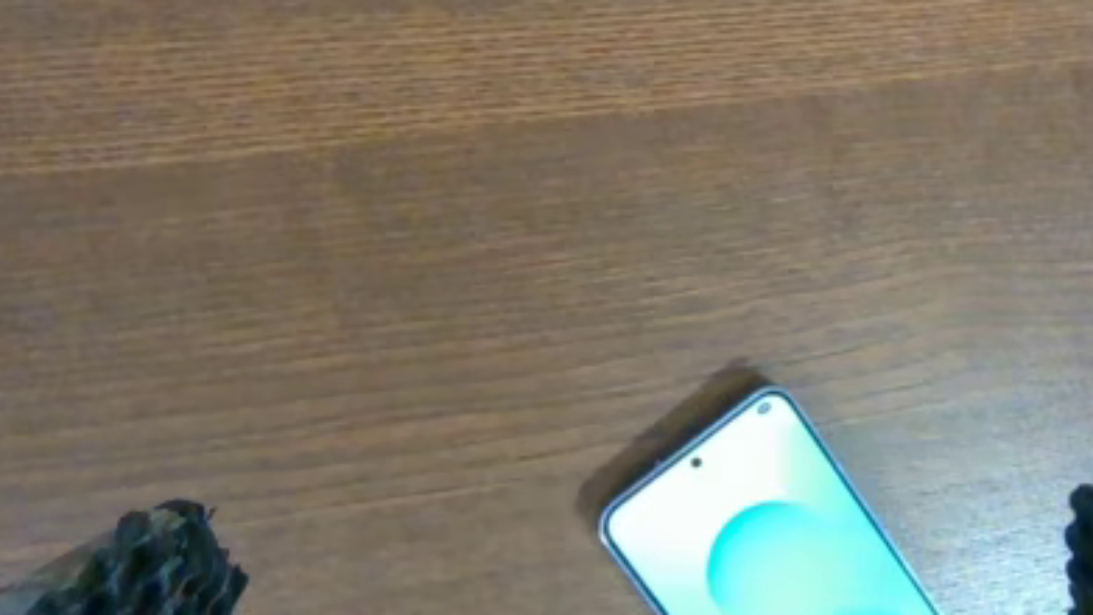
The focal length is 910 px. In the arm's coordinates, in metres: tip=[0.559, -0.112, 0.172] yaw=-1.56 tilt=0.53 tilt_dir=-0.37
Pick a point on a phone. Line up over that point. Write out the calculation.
Phone: pixel (750, 546)
Spot straight below the gripper: (526, 361)
Offset right in the image ≈ 0.066 m
Offset up in the image ≈ -0.056 m
Image right, in the arm's axes = (cos(yaw), sin(yaw)) = (cos(-1.56), sin(-1.56)) = (0.011, -1.000)
Image up, in the arm's axes = (-sin(yaw), cos(yaw)) = (1.000, 0.011)
Move = offset right · image right + offset up · image up = 0.066 · (0.011, -1.000) + (-0.056) · (1.000, 0.011) = (-0.055, -0.067) m
Target = tip + move = (0.559, -0.112) + (-0.055, -0.067) = (0.504, -0.179) m
Length of the move = √((-0.055)² + (-0.067)²) = 0.087 m
Lined up before the move (within 0.02 m)? 0.087 ≥ 0.02, so no
